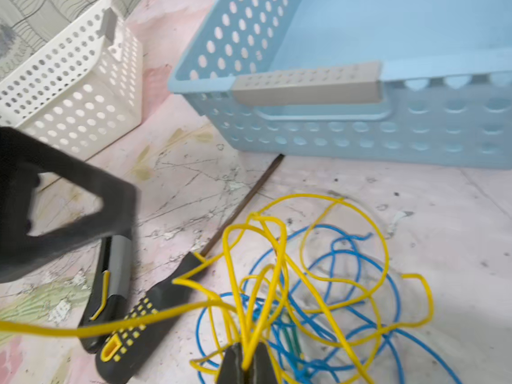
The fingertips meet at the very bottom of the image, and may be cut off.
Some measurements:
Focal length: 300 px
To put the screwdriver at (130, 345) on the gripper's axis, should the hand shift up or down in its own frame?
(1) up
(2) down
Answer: (2) down
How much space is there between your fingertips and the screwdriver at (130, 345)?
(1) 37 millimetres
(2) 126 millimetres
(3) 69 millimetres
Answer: (2) 126 millimetres
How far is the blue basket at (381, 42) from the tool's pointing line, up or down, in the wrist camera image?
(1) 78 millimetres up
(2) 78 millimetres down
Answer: (1) 78 millimetres up
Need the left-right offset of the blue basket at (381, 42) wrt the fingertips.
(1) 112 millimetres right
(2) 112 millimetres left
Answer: (1) 112 millimetres right
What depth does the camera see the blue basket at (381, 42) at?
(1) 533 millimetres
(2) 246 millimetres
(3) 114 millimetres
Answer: (2) 246 millimetres
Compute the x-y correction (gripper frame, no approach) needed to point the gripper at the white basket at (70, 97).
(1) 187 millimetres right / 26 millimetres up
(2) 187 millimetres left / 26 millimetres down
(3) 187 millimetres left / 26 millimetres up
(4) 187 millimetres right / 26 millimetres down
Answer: (3) 187 millimetres left / 26 millimetres up
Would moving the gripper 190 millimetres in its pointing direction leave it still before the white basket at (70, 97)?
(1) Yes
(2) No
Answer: (1) Yes
